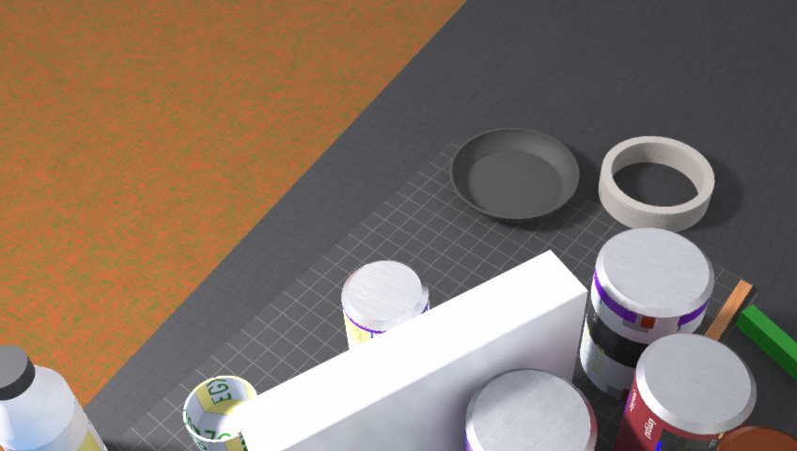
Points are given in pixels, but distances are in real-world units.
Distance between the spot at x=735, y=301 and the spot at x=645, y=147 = 163mm
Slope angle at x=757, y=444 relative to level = 0°
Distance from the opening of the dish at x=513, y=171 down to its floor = 16mm
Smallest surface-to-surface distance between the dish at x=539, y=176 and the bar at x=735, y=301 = 146mm
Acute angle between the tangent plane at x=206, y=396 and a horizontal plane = 87°
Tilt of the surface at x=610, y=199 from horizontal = 89°
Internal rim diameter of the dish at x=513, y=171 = 106mm
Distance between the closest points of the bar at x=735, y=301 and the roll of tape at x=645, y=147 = 64mm
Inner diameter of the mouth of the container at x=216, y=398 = 48mm
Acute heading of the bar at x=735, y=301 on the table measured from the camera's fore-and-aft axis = 41°
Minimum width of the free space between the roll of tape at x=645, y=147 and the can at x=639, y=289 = 92mm
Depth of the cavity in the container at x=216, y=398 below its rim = 27mm
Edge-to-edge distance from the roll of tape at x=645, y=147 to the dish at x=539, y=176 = 18mm
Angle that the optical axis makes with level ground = 48°
